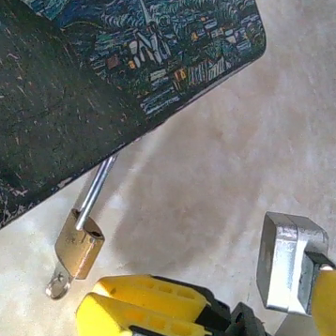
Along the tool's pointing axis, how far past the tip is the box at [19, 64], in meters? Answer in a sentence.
The along-axis distance from the fingertips to the box at [19, 64] works out to 0.051 meters.
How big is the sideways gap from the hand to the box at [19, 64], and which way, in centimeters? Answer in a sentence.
To be in line with the box at [19, 64], the fingertips should slide 3.6 centimeters left.
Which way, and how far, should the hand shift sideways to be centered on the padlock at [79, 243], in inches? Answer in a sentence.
For the fingers to line up with the padlock at [79, 243], the hand should shift 1.0 inches left.
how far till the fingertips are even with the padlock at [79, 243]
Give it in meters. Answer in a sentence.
The along-axis distance from the fingertips to the padlock at [79, 243] works out to 0.085 meters.
